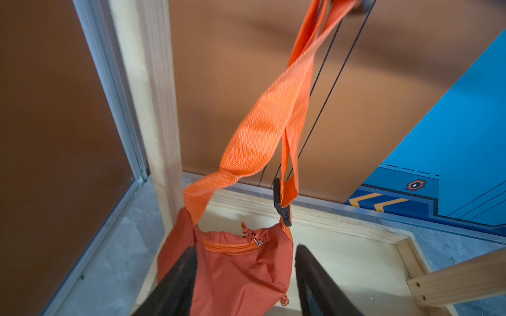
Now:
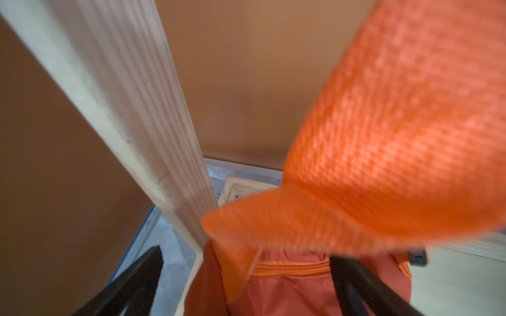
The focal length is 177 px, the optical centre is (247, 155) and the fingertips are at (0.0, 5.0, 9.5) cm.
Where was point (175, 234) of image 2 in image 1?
[138, 229]
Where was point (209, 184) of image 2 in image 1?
[182, 181]
